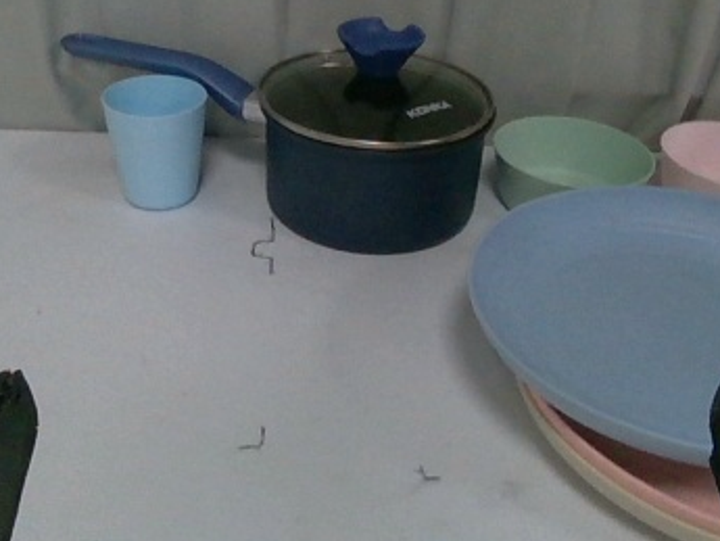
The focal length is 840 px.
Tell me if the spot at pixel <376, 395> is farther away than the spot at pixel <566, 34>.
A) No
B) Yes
A
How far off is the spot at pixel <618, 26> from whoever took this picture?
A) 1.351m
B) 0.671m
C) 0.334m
B
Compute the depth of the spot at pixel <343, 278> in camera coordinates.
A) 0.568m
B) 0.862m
A
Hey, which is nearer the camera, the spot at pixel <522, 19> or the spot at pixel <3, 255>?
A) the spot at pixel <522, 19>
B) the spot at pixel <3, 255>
B
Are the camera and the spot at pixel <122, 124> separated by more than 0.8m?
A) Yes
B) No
B
